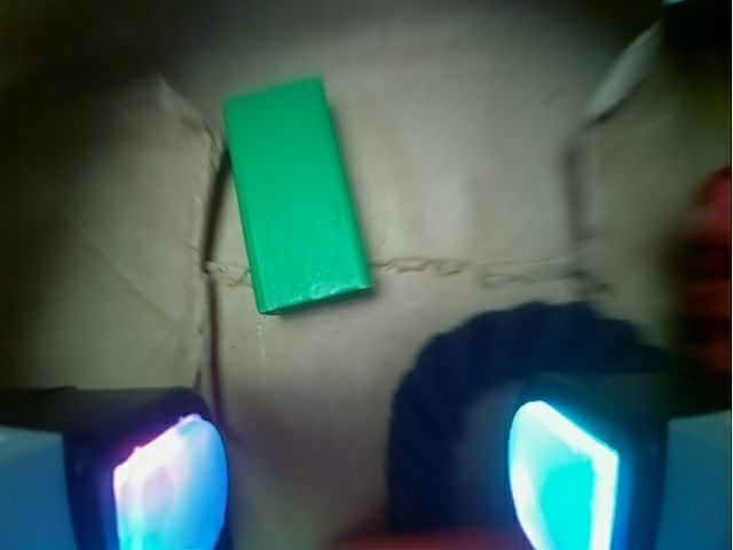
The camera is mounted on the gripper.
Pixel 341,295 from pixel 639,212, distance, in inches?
about 3.3 inches
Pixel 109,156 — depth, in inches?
about 4.4 inches
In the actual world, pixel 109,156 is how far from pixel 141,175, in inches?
about 0.5 inches
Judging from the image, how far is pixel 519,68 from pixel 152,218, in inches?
about 4.6 inches
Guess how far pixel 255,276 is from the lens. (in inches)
about 3.7 inches
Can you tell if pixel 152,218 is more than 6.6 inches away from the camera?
no
